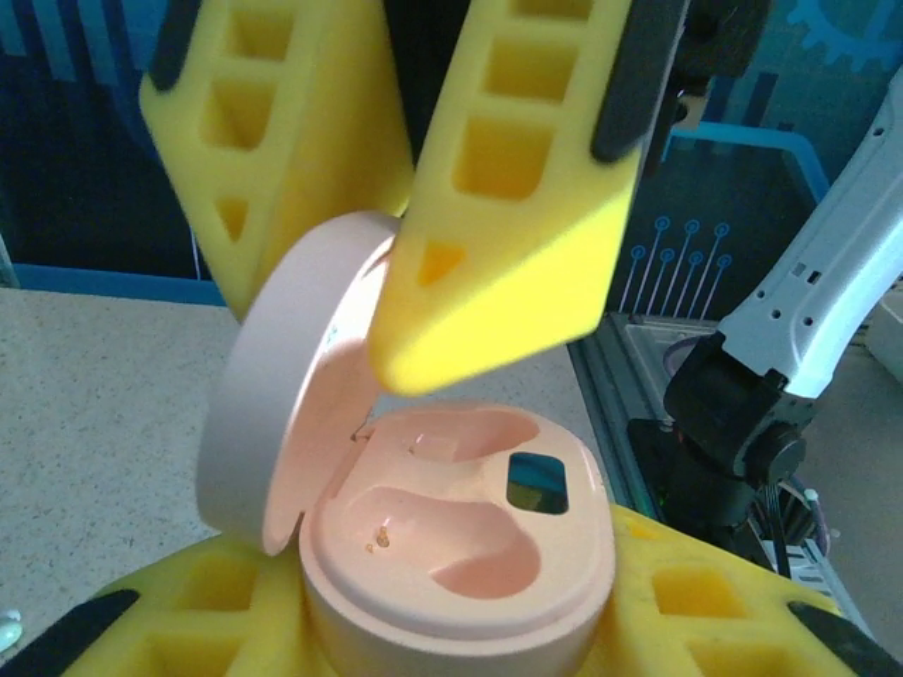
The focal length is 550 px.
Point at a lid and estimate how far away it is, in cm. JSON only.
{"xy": [292, 398], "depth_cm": 5.0}
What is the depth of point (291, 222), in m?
0.07
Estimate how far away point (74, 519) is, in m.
0.38
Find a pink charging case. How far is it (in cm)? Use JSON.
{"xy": [433, 577], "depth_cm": 6.2}
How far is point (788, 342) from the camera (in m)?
0.33
